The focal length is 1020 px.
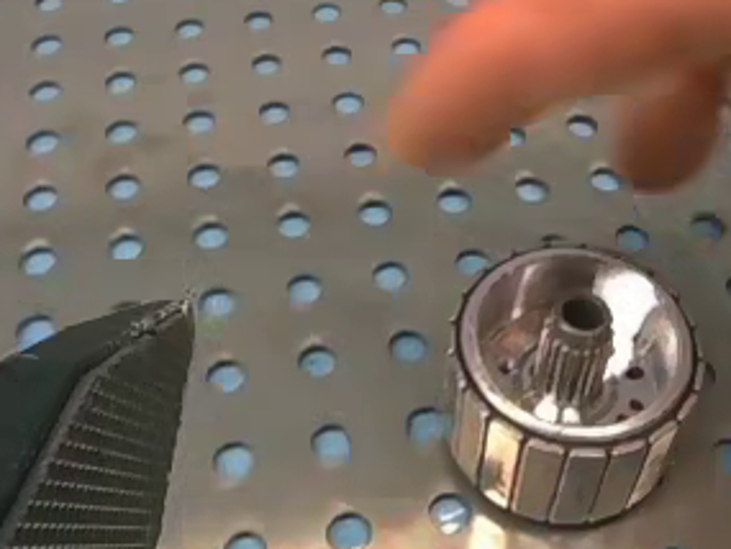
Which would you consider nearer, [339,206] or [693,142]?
[693,142]

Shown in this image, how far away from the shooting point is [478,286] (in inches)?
6.53

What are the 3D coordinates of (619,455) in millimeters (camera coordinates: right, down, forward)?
(38, 27, 151)

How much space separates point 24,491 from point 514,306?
110 mm

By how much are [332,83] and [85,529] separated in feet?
0.557

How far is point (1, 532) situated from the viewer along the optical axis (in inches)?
2.54

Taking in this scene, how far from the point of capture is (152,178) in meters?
0.215

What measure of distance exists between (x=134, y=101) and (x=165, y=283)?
0.174ft

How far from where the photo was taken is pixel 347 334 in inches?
7.44

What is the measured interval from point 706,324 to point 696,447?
2.7 cm

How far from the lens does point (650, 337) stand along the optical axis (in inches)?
6.27

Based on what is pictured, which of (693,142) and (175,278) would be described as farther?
(175,278)

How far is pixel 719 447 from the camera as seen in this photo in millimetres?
175

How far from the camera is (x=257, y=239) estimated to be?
0.204 metres

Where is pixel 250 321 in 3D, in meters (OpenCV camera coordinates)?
(-0.021, 0.009, 0.191)

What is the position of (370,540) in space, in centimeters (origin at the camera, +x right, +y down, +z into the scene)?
(0.1, 4.2, 16.5)

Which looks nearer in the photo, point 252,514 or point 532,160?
point 252,514

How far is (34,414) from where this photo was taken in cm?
7.3

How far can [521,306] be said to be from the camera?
0.548 ft

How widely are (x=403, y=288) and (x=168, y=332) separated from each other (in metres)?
0.104
